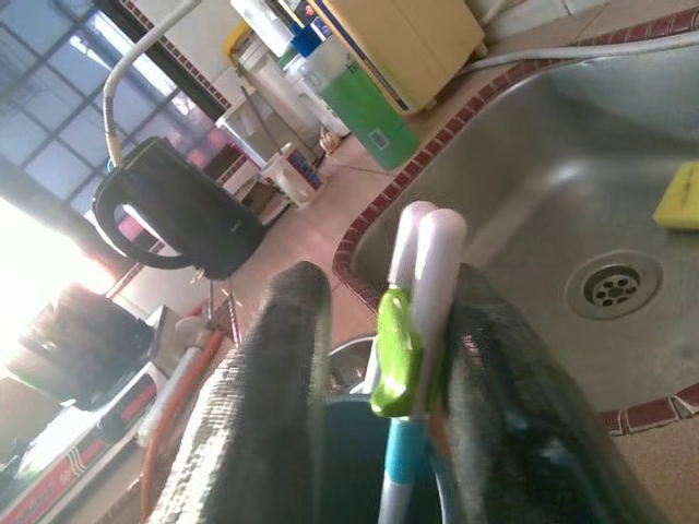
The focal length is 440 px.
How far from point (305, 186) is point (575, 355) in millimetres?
479

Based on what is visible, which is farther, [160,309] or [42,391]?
[160,309]

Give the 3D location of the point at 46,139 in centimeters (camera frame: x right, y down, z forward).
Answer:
(-75.7, -28.9, 109.6)

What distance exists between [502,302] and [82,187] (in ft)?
4.285

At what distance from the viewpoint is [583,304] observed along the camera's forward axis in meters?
0.437

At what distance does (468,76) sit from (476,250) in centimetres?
24.6

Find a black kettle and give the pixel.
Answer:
(180, 214)

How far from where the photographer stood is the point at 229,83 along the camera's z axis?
1.054 meters

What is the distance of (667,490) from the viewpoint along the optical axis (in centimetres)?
15.1

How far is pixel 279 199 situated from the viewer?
0.920 meters

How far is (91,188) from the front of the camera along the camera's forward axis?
1.154 m

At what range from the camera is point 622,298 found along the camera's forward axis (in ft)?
1.354

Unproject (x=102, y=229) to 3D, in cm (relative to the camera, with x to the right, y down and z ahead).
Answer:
(-40.5, -4.1, 71.8)

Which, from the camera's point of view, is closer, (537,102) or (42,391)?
(537,102)

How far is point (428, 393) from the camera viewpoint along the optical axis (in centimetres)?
8.1

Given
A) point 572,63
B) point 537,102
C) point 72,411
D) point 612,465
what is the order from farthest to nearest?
point 72,411 → point 537,102 → point 572,63 → point 612,465

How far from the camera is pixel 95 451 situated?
841 mm
